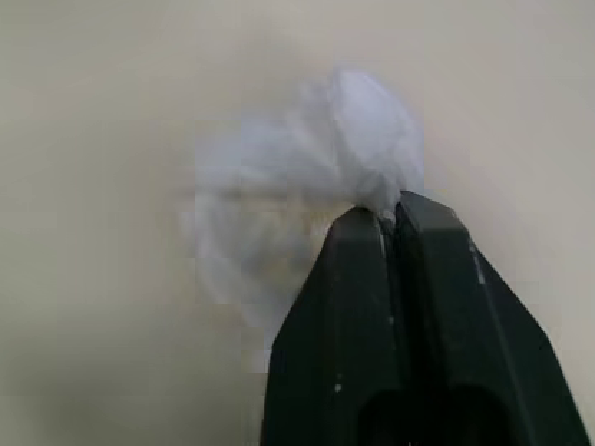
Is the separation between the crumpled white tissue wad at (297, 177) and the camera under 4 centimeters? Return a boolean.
False

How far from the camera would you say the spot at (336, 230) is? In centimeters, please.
8

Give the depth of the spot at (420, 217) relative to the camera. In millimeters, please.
77

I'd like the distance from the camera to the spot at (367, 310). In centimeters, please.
6

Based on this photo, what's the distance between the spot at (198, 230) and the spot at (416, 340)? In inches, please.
2

